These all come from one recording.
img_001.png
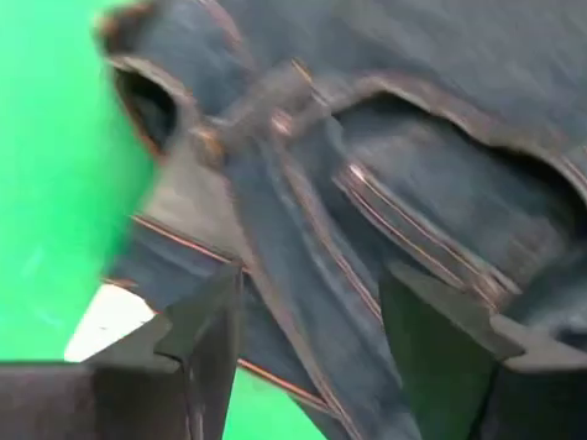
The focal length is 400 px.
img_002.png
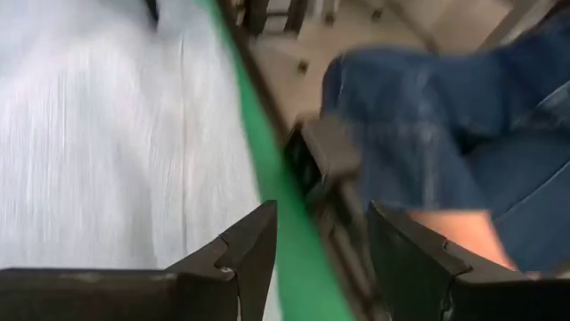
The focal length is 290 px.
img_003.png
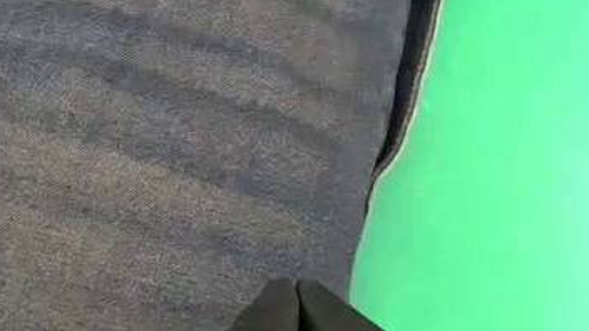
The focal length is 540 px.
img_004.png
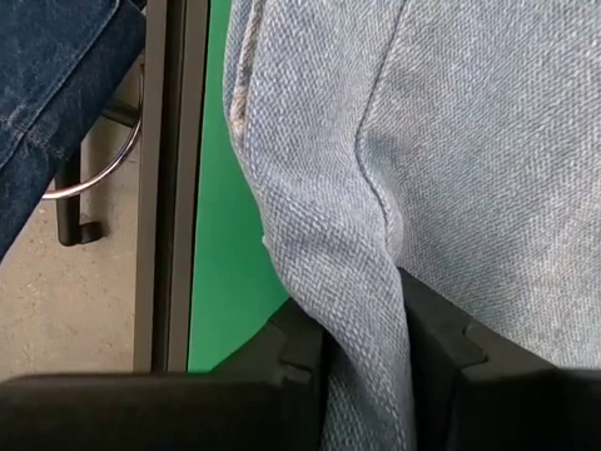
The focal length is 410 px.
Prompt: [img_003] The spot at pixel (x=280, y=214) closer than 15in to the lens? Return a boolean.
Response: true

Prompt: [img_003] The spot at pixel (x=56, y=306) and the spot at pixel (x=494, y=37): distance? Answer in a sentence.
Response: The straight-line distance between the spot at pixel (x=56, y=306) and the spot at pixel (x=494, y=37) is 9.3in.

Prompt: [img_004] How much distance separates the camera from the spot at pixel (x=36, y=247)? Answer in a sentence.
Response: The depth of the spot at pixel (x=36, y=247) is 41.5in.

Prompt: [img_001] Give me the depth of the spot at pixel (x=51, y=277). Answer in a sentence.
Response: The range from the camera to the spot at pixel (x=51, y=277) is 8.1in.

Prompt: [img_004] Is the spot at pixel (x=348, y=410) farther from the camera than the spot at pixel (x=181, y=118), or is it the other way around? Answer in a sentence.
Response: Between the spot at pixel (x=348, y=410) and the spot at pixel (x=181, y=118), the greater distance from the camera belongs to the spot at pixel (x=181, y=118).

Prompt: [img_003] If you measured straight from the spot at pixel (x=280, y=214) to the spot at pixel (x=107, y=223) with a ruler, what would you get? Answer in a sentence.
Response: The spot at pixel (x=280, y=214) and the spot at pixel (x=107, y=223) are 2.5in apart.

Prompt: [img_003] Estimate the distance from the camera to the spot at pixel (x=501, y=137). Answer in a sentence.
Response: Along the camera's viewing axis, the spot at pixel (x=501, y=137) is 10.5in out.

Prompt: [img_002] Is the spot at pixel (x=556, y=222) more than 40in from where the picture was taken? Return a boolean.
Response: false

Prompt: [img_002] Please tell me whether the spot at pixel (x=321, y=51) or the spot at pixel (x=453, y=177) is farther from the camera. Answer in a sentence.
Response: Between the spot at pixel (x=321, y=51) and the spot at pixel (x=453, y=177), the greater distance from the camera belongs to the spot at pixel (x=321, y=51).

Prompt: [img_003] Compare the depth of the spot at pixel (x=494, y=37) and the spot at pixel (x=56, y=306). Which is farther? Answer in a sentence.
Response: Of the spot at pixel (x=494, y=37) and the spot at pixel (x=56, y=306), the one with the larger depth is the spot at pixel (x=494, y=37).

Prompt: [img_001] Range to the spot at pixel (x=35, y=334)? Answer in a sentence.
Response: In camera coordinates, the spot at pixel (x=35, y=334) has a depth of 8.0in.

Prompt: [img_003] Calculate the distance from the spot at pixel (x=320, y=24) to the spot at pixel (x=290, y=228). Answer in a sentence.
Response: In the real scene, the spot at pixel (x=320, y=24) and the spot at pixel (x=290, y=228) are separated by 3.4in, point to point.

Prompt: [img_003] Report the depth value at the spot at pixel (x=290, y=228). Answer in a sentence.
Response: The distance between the lens and the spot at pixel (x=290, y=228) is 8.0in.

